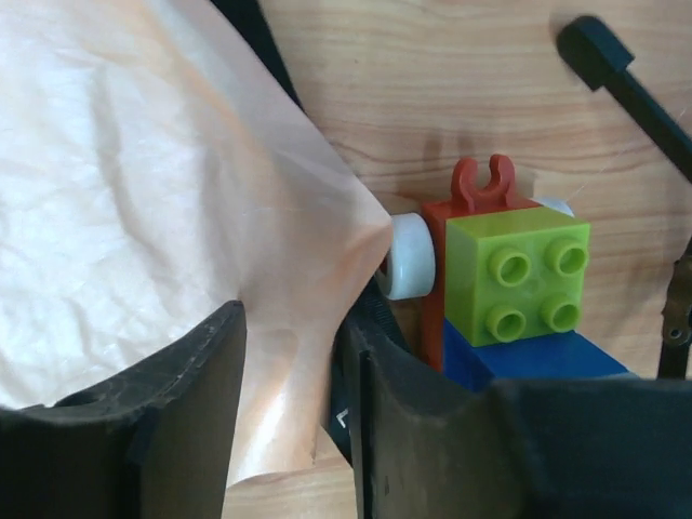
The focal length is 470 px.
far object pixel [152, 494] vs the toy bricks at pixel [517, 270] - the toy bricks at pixel [517, 270]
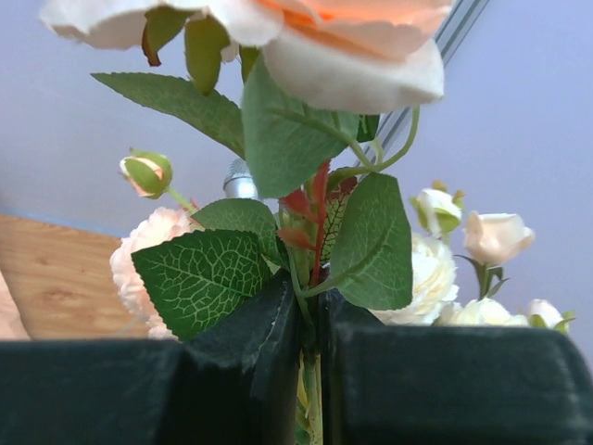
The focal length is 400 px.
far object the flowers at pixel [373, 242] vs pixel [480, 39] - pixel [480, 39]
